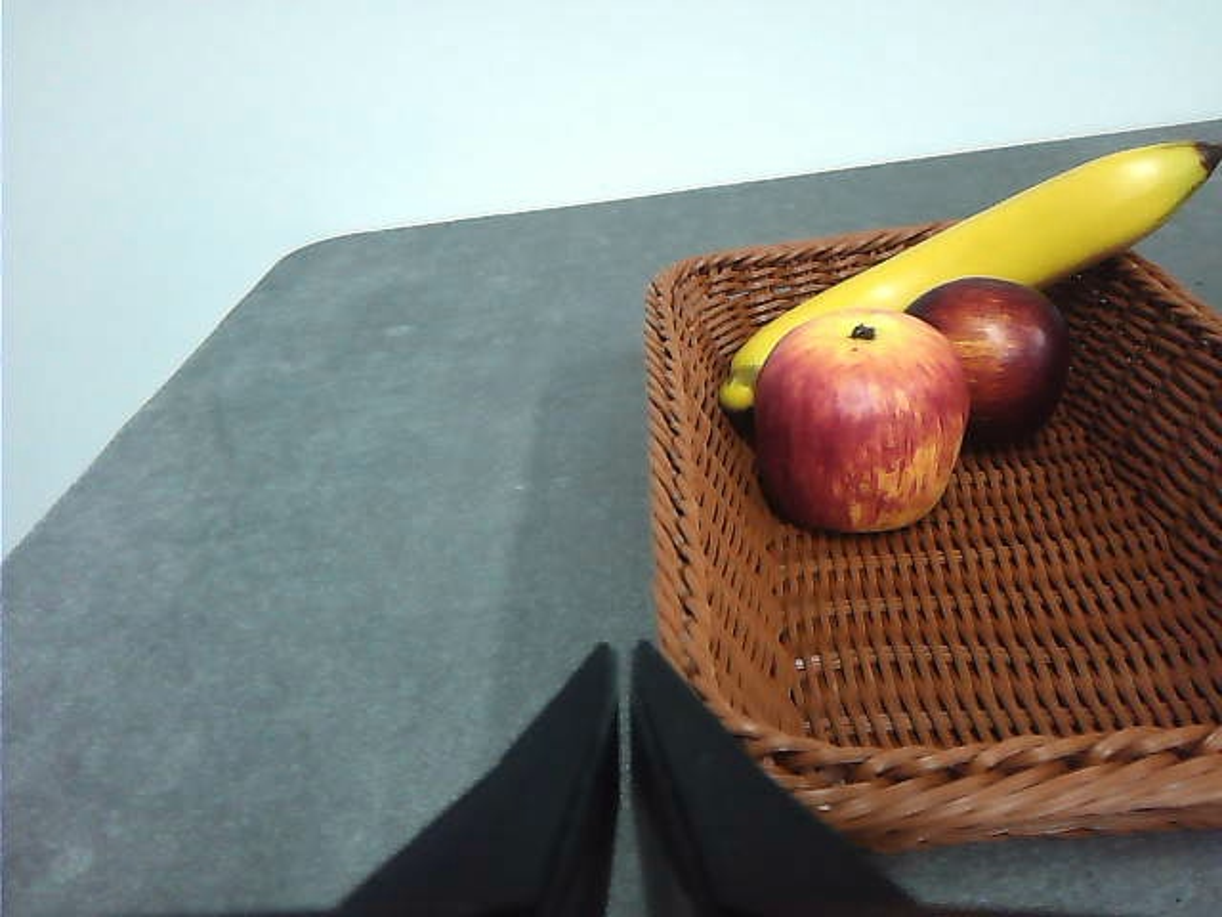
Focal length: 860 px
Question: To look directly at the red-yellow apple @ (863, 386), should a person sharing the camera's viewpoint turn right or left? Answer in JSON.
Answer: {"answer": "right"}

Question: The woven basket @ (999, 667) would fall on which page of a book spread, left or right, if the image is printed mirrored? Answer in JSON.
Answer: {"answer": "left"}

